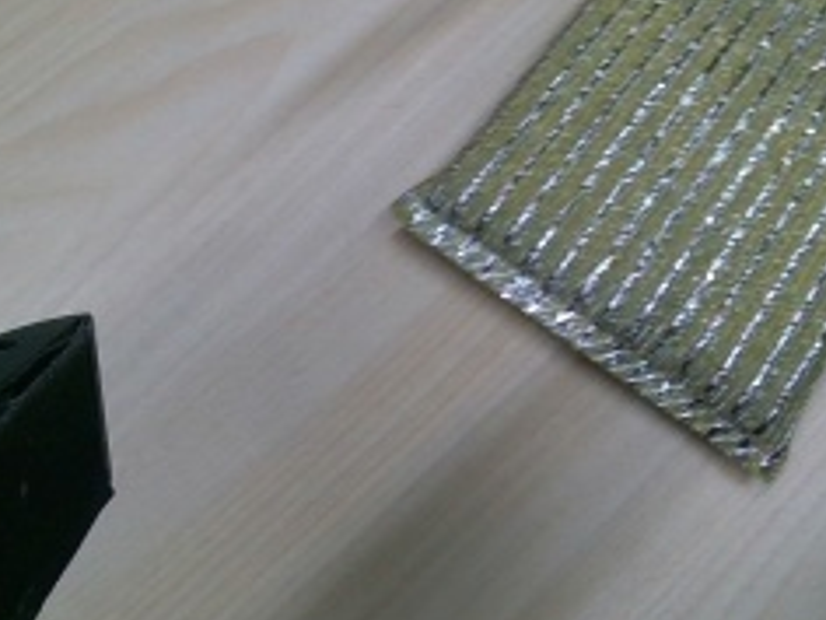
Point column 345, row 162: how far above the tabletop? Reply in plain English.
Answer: Relative to the tabletop, the height of point column 345, row 162 is 0.0 inches.
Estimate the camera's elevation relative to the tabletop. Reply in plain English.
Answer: The camera is 6.3 inches above the tabletop.
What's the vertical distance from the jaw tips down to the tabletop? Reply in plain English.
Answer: The tool tip's height over the tabletop is 2.0 inches.
